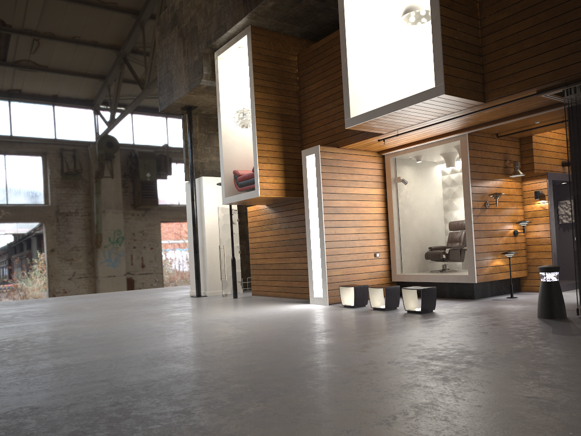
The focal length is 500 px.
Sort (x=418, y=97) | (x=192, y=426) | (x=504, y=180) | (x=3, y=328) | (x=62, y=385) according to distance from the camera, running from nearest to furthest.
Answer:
(x=192, y=426) < (x=62, y=385) < (x=418, y=97) < (x=3, y=328) < (x=504, y=180)

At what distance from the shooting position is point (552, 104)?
7.57 m

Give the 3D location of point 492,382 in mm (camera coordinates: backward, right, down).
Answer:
(-3748, 1508, 1042)

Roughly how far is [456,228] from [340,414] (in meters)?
8.32

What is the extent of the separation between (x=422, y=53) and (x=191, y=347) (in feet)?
22.0

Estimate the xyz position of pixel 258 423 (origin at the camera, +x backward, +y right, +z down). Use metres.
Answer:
(-3.13, -0.20, 1.12)

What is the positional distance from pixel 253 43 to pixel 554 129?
19.9 feet

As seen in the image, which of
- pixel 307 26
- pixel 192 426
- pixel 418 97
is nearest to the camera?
pixel 192 426

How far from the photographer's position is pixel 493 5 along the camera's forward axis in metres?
7.15

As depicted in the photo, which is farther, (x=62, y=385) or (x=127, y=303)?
(x=127, y=303)

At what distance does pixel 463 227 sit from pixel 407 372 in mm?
7014

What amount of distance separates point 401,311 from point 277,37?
6390 mm

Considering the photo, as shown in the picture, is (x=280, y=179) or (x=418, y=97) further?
(x=280, y=179)

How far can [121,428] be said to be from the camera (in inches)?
125

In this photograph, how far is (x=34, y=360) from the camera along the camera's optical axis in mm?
5625

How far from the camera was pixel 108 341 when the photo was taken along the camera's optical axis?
6.70 metres

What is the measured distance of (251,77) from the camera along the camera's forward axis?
1031 centimetres

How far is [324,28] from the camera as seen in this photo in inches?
420

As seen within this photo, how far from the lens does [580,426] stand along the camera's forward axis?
2.79 m

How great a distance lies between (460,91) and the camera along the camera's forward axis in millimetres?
6989

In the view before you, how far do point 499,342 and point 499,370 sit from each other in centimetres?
123

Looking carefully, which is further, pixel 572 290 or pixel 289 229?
pixel 289 229

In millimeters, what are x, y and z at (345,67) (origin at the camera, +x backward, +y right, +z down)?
(-8333, 917, -2914)
